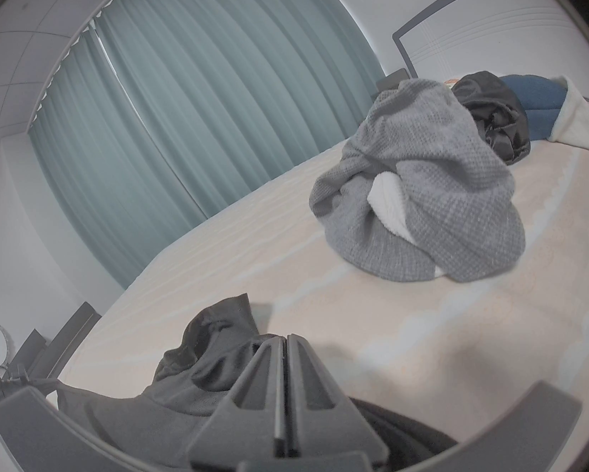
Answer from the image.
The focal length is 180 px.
Prompt: Distance of the point at (x=364, y=224) from the lens? Round it.
Response: Approximately 15 cm

Prompt: At what distance from the camera does the point at (x=373, y=189) appear? Round it.
Response: Approximately 15 cm

Prompt: Find the depth of the point at (x=310, y=106). Round it.
Response: Approximately 109 cm

Prompt: Give me the direct distance from the point at (x=310, y=106) to the point at (x=138, y=118). Round it.
Response: Approximately 129 cm

Prompt: From this vantage point, how far off is the point at (x=164, y=149)? Round it.
Response: Approximately 112 cm

Prompt: From where the camera sits, does the point at (x=289, y=324) lie nearer than the point at (x=138, y=118)? Return a boolean.
Response: True

Prompt: Depth estimate for the point at (x=321, y=196), please. Round it.
Response: Approximately 24 cm

